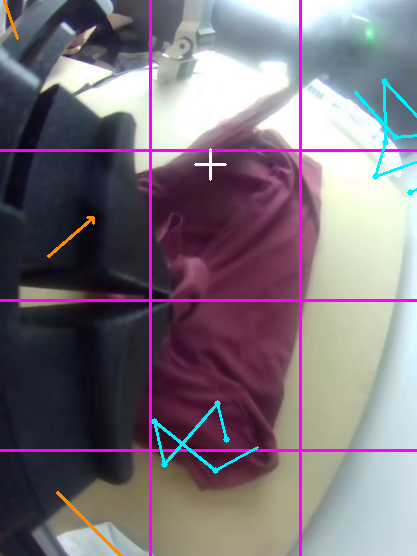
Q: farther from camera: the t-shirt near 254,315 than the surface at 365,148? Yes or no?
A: no
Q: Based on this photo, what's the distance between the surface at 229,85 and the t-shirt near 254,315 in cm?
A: Straight line: 56.3 cm.
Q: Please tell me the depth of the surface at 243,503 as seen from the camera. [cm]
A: The camera is 23.7 cm from the surface at 243,503.
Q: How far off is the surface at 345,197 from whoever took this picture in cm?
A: It's roughly 48.6 cm from the lens.
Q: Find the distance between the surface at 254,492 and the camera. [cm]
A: That's 24.6 cm.
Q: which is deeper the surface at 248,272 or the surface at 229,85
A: The surface at 229,85, it's more distant.
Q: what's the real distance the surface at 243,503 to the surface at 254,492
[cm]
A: Approximately 2.0 cm.
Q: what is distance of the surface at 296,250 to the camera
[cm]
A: Around 37.7 cm.
